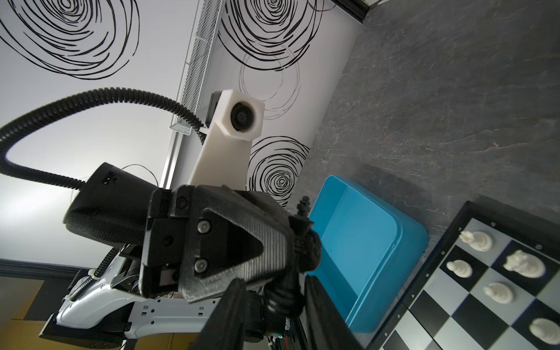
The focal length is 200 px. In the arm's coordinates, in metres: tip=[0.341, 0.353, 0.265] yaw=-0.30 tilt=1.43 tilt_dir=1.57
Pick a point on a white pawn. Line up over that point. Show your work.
White pawn: pixel (459, 266)
Going straight down, the gripper lands at: (271, 285)
Offset right in the image ~ -0.007 m, ignoring height (the point only appears right of the landing spot because of the viewpoint)
Offset up in the image ~ 0.044 m
Image right, in the arm's axes = (cos(yaw), sin(yaw)) = (cos(-0.30), sin(-0.30)) = (0.955, -0.296)
Image up, in the arm's axes = (-sin(yaw), cos(yaw)) = (0.296, 0.955)
Move = offset right * image right + offset up * image up = -0.007 * (0.955, -0.296) + 0.044 * (0.296, 0.955) = (0.006, 0.044) m
New position = tip + move = (0.341, 0.353) + (0.006, 0.044) = (0.347, 0.397) m
Distance to move = sqrt(0.006**2 + 0.044**2) = 0.044 m
Already lined up (within 0.02 m)? 0.044 >= 0.02, so no
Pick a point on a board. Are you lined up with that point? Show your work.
Board: pixel (444, 315)
Going straight down, the gripper lands at: (271, 285)
Offset right in the image ~ -0.053 m, ignoring height (the point only appears right of the landing spot because of the viewpoint)
Offset up in the image ~ 0.014 m, ignoring height (the point only appears below the landing spot because of the viewpoint)
Image right, in the arm's axes = (cos(yaw), sin(yaw)) = (cos(-0.30), sin(-0.30)) = (0.955, -0.296)
Image up, in the arm's axes = (-sin(yaw), cos(yaw)) = (0.296, 0.955)
Move = offset right * image right + offset up * image up = -0.053 * (0.955, -0.296) + 0.014 * (0.296, 0.955) = (-0.046, 0.029) m
New position = tip + move = (0.341, 0.353) + (-0.046, 0.029) = (0.295, 0.382) m
Distance to move = sqrt((-0.046)**2 + 0.029**2) = 0.054 m
Lined up (within 0.02 m)? 0.054 >= 0.02, so no
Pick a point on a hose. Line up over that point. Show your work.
Hose: pixel (100, 274)
Going straight down, the gripper lands at: (271, 285)
Offset right in the image ~ -0.272 m
Offset up in the image ~ 0.071 m
Image right, in the arm's axes = (cos(yaw), sin(yaw)) = (cos(-0.30), sin(-0.30)) = (0.955, -0.296)
Image up, in the arm's axes = (-sin(yaw), cos(yaw)) = (0.296, 0.955)
Move = offset right * image right + offset up * image up = -0.272 * (0.955, -0.296) + 0.071 * (0.296, 0.955) = (-0.239, 0.148) m
New position = tip + move = (0.341, 0.353) + (-0.239, 0.148) = (0.102, 0.501) m
Distance to move = sqrt((-0.239)**2 + 0.148**2) = 0.281 m
Already lined up (within 0.02 m)? 0.281 >= 0.02, so no
